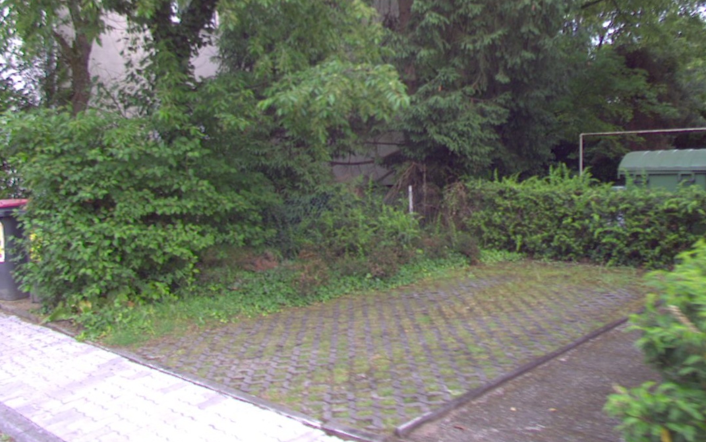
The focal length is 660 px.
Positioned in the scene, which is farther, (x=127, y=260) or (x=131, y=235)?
(x=127, y=260)

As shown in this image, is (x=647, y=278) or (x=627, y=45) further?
(x=627, y=45)

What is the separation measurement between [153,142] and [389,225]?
10.8 ft

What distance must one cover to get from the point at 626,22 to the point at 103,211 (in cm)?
1585

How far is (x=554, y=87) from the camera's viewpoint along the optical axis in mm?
12157

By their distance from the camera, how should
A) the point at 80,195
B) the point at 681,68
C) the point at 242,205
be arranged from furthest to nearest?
the point at 681,68 > the point at 242,205 > the point at 80,195

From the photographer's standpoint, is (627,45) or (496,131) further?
(627,45)

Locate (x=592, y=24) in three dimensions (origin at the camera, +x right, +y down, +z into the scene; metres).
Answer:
(3.82, -3.02, 10.09)

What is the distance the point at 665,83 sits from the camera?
758 inches

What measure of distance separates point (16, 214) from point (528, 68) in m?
7.53

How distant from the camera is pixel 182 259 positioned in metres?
6.88

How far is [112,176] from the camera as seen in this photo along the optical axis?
20.5 feet

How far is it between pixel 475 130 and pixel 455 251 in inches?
86.7

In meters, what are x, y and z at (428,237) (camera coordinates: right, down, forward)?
(1.05, 0.21, 9.08)

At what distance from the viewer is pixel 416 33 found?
10.1 meters

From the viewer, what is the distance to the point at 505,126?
12.0 metres

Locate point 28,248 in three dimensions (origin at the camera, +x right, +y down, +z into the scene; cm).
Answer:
(-307, 24, 646)

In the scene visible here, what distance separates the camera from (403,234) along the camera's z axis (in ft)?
28.2

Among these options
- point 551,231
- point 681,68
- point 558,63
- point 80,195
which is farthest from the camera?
point 681,68

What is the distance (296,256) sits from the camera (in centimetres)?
825

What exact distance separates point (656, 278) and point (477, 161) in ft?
12.2

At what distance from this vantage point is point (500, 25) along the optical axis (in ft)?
33.4

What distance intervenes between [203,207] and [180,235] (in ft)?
1.28
